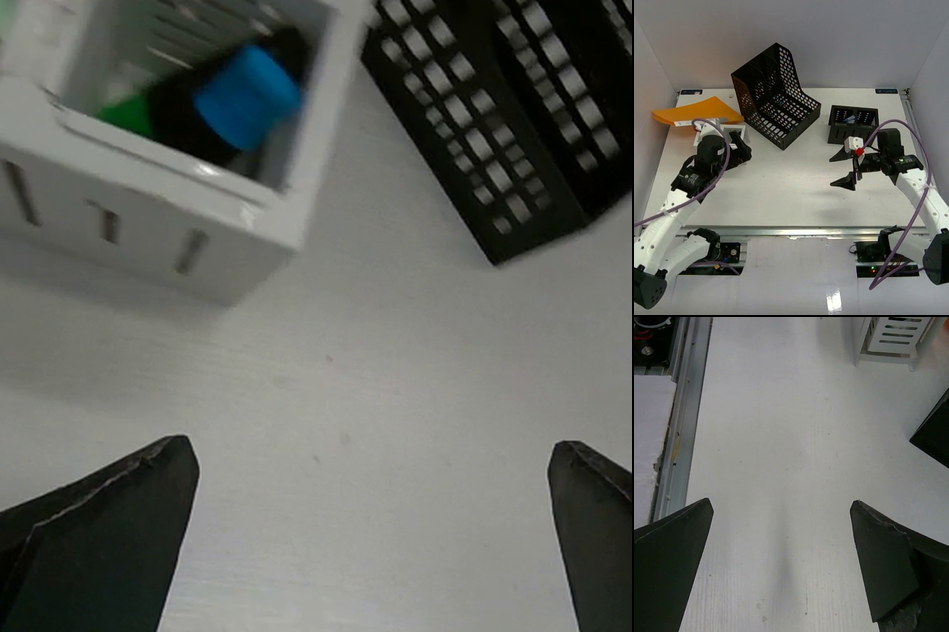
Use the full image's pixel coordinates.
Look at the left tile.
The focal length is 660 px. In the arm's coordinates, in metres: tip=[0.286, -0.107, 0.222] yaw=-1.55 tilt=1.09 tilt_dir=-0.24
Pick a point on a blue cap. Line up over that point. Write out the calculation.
Blue cap: at (248, 92)
Spot straight below the gripper: (205, 462)
Offset right in the picture ~ -0.012 m, after correcting for the viewing angle (in raw pixels, the point is right of the landing spot)
Offset up in the picture ~ 0.132 m
Picture right, in the arm's axes = (cos(yaw), sin(yaw)) = (cos(-1.55), sin(-1.55)) = (0.021, -1.000)
Picture up, in the arm's axes = (-sin(yaw), cos(yaw)) = (1.000, 0.021)
Move = offset right * picture right + offset up * picture up = -0.012 * (0.021, -1.000) + 0.132 * (1.000, 0.021) = (0.132, 0.015) m
Goal = tip + move = (0.286, -0.107) + (0.132, 0.015) = (0.418, -0.092) m
Length of the move = sqrt(0.132**2 + 0.015**2) = 0.133 m
Already lined up (within 0.02 m)? 0.133 >= 0.02, so no
